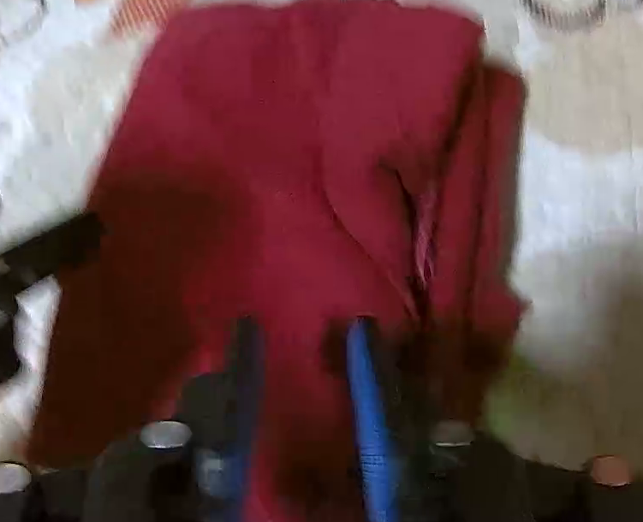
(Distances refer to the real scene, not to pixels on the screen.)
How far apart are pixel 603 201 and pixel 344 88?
0.423ft

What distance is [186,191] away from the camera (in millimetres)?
222

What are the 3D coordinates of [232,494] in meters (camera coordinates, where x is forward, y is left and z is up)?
(0.073, 0.013, -0.035)

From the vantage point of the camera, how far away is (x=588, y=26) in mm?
266

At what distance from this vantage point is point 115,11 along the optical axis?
42.1cm

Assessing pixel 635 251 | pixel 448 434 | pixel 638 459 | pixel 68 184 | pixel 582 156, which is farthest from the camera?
pixel 68 184

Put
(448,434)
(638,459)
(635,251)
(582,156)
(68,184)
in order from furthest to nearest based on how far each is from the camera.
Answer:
(68,184), (582,156), (635,251), (638,459), (448,434)

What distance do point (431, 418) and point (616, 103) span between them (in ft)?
0.754

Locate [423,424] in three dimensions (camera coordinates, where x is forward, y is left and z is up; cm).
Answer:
(8.3, -1.7, -2.7)

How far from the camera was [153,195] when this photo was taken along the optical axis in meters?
0.224

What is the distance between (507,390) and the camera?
0.629 feet

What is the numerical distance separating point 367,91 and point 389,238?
0.228ft

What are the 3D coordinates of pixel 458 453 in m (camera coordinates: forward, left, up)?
(0.077, -0.021, -0.030)

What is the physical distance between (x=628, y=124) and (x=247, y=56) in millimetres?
198

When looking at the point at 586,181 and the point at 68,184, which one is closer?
the point at 586,181

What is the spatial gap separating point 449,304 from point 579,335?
0.056 m

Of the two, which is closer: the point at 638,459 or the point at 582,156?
the point at 638,459

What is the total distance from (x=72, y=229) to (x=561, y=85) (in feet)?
0.808

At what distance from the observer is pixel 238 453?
7.8 centimetres

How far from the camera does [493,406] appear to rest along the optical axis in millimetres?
191

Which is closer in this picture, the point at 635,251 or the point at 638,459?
the point at 638,459

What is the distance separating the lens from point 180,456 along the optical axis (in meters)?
0.075

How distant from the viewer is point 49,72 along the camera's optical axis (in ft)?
1.328
